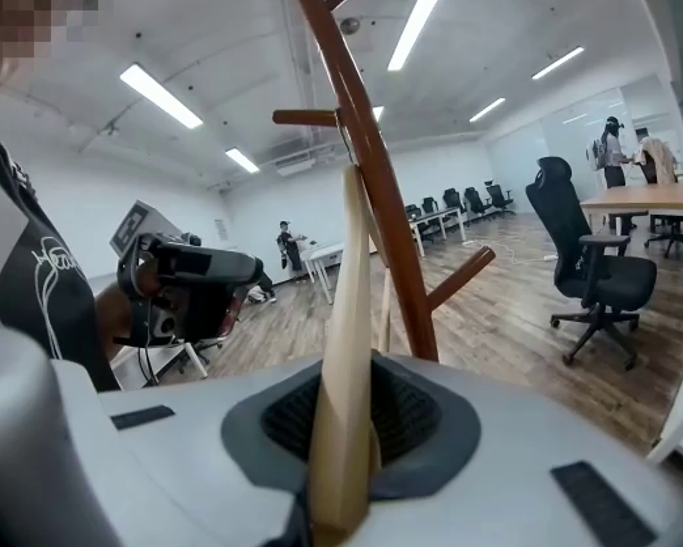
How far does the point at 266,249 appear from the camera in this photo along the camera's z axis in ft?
16.539

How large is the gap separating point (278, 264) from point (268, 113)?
353.1 cm

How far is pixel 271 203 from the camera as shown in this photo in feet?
15.797

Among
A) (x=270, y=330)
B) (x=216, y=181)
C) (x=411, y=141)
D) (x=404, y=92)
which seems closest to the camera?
(x=270, y=330)

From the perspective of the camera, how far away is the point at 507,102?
9.952 feet

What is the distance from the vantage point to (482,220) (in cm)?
497.0

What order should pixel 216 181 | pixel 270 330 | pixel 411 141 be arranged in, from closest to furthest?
pixel 270 330, pixel 216 181, pixel 411 141

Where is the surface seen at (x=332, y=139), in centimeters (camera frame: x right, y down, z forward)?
(-24.4, -317.3, 406.6)

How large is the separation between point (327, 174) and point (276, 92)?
256.4cm

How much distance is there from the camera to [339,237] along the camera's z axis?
16.646 feet

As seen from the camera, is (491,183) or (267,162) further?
(491,183)

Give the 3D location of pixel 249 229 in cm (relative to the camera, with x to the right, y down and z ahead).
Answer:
(-245.8, -112.0, 492.5)

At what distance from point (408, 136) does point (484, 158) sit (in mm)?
2847

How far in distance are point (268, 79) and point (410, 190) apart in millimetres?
4212

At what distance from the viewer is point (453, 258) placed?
295.9 cm

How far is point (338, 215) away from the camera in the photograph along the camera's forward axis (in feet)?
16.250

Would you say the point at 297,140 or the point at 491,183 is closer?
the point at 297,140

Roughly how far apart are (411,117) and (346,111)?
5.997 m

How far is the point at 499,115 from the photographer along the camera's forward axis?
3.525m

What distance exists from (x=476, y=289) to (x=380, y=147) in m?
2.192

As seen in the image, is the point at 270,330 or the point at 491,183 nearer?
the point at 270,330

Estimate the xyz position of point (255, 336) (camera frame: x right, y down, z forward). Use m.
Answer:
(-1.167, 0.877, 2.581)

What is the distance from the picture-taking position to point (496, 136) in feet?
13.284
